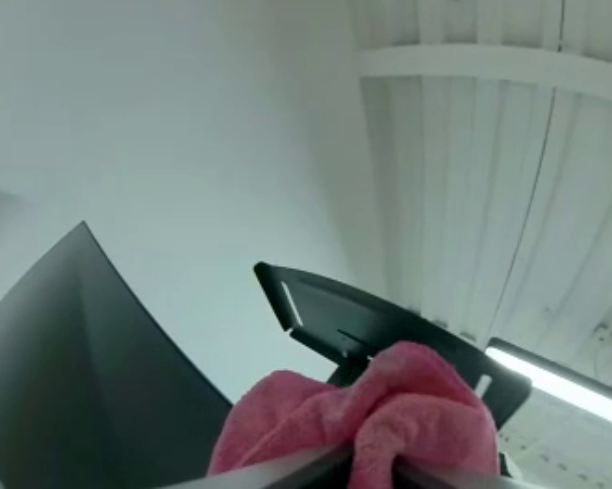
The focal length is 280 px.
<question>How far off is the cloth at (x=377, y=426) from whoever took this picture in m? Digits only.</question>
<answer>0.088</answer>
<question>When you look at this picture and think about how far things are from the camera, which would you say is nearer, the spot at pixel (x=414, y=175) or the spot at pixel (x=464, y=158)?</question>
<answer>spot at pixel (x=464, y=158)</answer>
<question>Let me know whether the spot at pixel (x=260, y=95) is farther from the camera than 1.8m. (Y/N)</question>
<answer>N</answer>
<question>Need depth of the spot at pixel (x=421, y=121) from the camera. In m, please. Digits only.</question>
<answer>1.153</answer>
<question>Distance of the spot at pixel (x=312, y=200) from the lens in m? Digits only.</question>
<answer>1.097</answer>
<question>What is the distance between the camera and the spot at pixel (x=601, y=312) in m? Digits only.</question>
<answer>0.830</answer>
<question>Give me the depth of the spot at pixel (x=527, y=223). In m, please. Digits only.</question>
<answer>0.992</answer>
